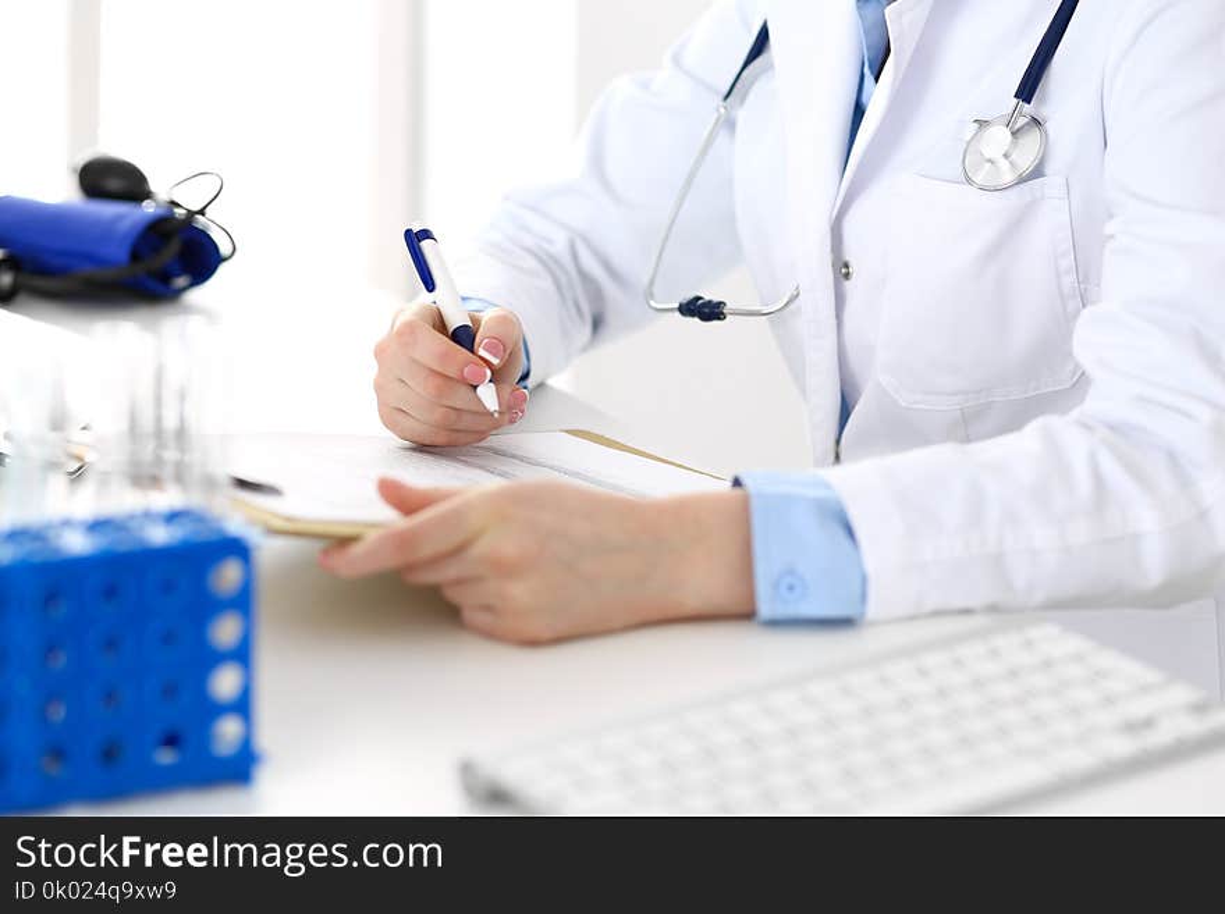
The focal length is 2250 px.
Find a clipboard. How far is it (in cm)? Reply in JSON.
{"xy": [361, 529], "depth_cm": 104.3}
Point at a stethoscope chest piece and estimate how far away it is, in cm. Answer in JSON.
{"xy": [1004, 150], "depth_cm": 137.5}
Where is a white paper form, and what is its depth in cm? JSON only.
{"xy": [493, 461], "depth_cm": 132.6}
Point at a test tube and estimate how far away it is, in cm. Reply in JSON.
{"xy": [160, 415], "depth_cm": 105.4}
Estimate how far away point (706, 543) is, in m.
1.06
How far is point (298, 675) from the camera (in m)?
1.00
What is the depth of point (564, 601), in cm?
103.5
